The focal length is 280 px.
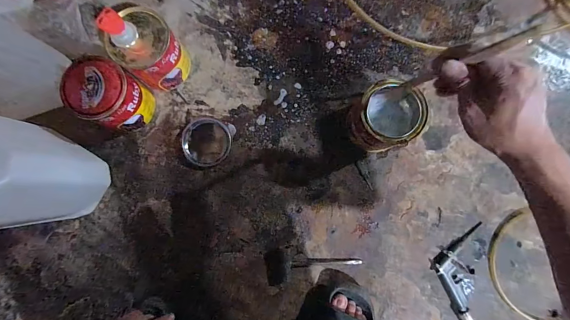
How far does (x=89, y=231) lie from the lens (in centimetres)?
57.0

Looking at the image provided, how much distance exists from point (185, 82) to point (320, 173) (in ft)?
1.137

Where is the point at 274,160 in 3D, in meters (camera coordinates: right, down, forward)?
(-0.023, 0.002, 0.582)

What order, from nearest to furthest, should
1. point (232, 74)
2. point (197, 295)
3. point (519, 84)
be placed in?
point (519, 84) → point (197, 295) → point (232, 74)

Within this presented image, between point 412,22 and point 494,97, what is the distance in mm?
422

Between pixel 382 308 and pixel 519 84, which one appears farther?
pixel 382 308

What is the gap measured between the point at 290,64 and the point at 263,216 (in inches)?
13.03

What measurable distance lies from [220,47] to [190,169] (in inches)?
10.77

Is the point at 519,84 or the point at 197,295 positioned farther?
the point at 197,295

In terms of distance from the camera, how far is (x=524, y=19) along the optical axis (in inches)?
23.73

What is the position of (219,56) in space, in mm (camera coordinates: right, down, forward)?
(-142, -226, 604)

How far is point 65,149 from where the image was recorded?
19.30 inches

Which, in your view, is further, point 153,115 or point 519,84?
point 153,115

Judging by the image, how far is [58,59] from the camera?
584mm

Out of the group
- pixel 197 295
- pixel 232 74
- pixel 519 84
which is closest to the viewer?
pixel 519 84

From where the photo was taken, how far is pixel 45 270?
56.3 centimetres

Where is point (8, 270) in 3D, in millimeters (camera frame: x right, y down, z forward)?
(-576, 230, 570)

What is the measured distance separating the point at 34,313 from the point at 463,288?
86.6cm

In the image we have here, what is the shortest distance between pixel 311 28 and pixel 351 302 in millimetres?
571

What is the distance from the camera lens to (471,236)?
1.846 ft

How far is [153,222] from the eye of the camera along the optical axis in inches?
22.49

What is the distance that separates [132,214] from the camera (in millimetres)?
574

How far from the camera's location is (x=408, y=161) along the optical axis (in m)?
0.579
